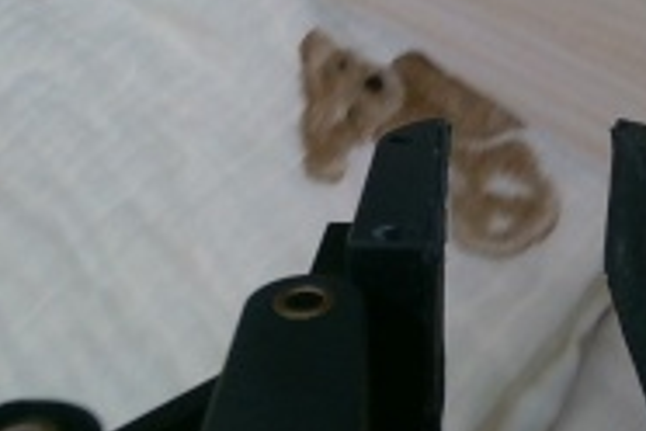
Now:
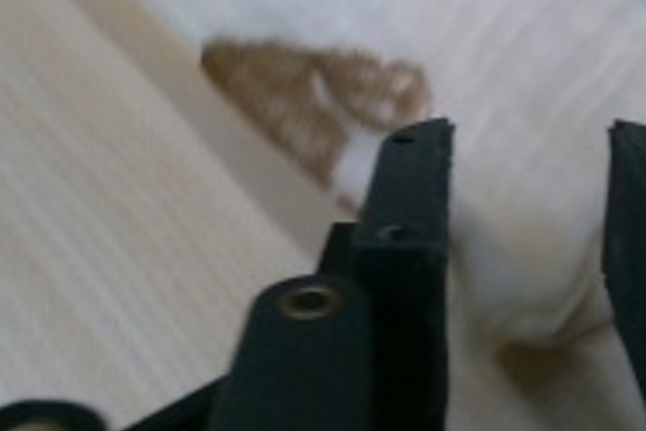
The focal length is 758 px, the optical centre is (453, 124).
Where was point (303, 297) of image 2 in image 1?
on the gripper
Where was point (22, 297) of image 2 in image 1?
out of view
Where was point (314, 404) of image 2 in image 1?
on the gripper
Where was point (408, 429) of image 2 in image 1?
on the gripper
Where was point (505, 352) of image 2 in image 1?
out of view
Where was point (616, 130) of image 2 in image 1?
on the gripper
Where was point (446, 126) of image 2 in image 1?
on the gripper
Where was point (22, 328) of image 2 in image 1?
out of view
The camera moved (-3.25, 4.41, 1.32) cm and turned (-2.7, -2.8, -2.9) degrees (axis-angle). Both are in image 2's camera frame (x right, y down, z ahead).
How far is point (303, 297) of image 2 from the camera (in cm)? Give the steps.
In image 1: it moves with the camera, so can't triangulate
Depth by eye ~ 7.0 cm
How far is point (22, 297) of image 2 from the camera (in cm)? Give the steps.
In image 1: out of view, so can't triangulate
Depth by eye ~ 13.2 cm
